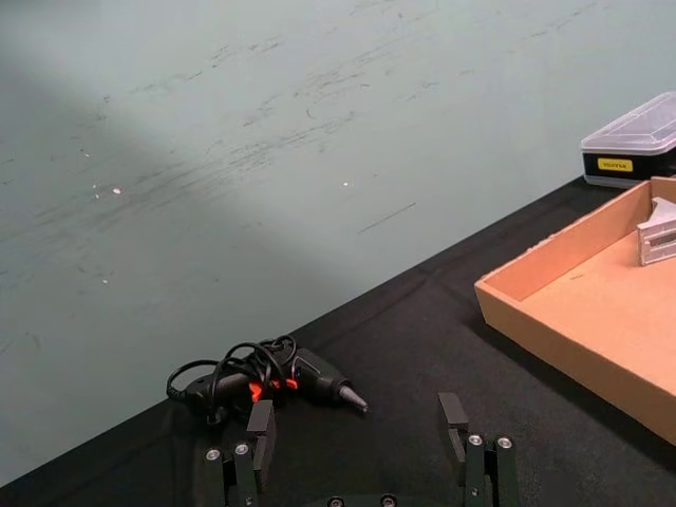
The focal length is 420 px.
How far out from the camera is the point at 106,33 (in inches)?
21.18

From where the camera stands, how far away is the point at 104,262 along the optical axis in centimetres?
62.3

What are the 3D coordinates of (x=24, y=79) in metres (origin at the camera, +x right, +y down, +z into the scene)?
(-0.403, -0.215, 0.528)

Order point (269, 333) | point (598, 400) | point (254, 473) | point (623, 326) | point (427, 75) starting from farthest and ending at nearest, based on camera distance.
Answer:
point (269, 333) → point (427, 75) → point (623, 326) → point (598, 400) → point (254, 473)

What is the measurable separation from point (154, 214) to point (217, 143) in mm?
143

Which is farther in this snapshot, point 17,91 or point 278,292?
point 278,292

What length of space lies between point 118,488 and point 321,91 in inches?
21.80

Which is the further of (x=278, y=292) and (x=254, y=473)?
(x=278, y=292)

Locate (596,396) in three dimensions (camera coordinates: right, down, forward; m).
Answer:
(0.154, 0.090, 0.248)

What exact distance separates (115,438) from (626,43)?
1015 millimetres

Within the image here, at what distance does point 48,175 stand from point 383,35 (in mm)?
529

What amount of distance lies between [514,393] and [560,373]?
33mm

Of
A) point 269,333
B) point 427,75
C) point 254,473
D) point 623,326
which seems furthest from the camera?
point 269,333

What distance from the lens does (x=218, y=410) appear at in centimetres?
32.5

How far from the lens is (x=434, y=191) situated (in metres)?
0.75

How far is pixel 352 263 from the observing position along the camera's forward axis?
0.75 meters

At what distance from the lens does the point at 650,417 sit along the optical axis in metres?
0.21

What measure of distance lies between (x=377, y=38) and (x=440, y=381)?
541 millimetres

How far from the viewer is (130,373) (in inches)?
27.13

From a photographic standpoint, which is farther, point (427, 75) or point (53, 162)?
point (427, 75)

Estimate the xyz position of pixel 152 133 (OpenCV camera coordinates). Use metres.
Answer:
(-0.266, -0.162, 0.590)

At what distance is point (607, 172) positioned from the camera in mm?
448

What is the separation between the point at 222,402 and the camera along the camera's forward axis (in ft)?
1.07
